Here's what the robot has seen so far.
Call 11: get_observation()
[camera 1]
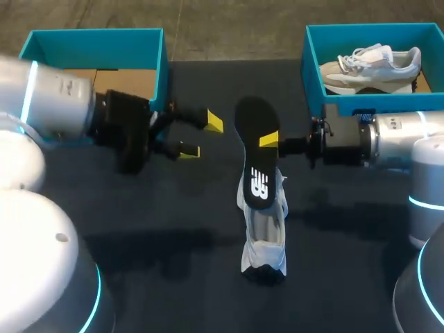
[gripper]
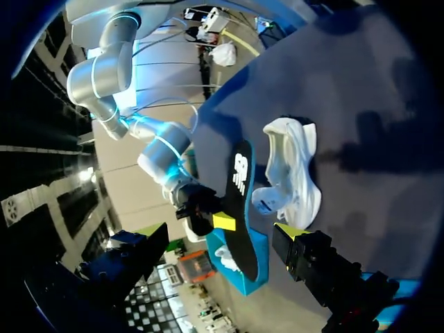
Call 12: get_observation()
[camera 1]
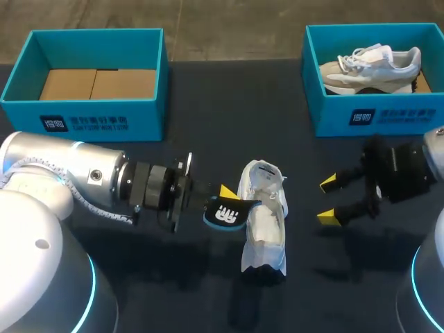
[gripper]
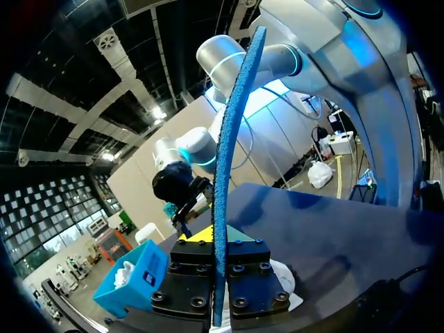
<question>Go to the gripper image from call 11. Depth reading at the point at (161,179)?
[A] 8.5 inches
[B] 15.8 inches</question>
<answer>[B]</answer>
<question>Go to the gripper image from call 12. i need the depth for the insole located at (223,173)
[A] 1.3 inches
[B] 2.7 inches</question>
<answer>[B]</answer>
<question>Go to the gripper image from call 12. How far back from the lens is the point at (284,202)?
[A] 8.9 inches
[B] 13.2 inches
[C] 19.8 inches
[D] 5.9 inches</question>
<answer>[C]</answer>
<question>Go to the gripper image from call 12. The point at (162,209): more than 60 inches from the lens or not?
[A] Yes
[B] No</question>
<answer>[A]</answer>
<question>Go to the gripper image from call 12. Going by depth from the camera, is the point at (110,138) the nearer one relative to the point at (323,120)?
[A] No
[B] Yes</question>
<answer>[A]</answer>
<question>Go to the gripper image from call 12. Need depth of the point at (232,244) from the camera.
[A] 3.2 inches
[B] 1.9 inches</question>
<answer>[A]</answer>
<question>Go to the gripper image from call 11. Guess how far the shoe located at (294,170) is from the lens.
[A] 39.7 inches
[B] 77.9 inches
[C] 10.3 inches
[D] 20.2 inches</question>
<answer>[C]</answer>
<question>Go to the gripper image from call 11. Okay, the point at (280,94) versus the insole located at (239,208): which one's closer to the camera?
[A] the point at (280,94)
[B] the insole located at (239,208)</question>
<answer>[B]</answer>
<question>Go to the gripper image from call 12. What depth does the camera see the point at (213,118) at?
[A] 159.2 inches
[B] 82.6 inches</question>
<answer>[B]</answer>
